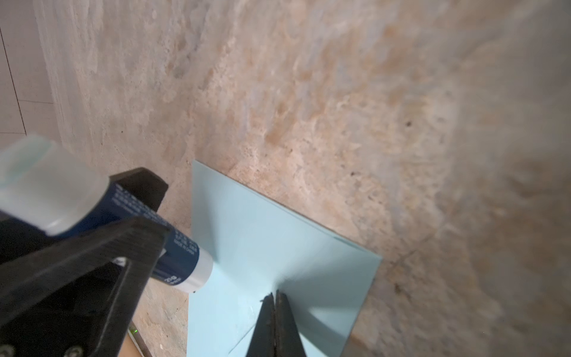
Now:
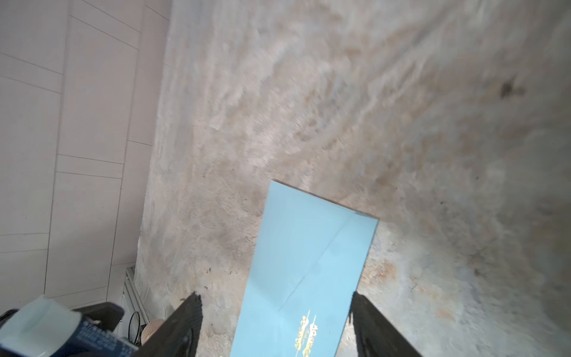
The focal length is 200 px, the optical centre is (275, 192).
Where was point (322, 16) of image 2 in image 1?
out of view
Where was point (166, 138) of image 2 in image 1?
[61, 92]
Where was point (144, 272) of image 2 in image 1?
hidden
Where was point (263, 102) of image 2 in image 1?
[126, 17]
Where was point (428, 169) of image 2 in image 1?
[332, 111]
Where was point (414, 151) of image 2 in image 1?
[312, 78]
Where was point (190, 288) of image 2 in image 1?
hidden
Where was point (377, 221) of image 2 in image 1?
[271, 204]
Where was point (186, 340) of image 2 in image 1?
on the gripper
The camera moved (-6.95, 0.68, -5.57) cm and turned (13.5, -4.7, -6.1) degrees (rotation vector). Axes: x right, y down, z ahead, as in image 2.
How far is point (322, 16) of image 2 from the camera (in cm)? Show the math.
Same point in image 1: out of view, so can't triangulate
Estimated depth ~ 18.6 cm
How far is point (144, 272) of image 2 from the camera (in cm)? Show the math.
Same point in image 1: hidden, so can't triangulate
Estimated depth ~ 49.3 cm
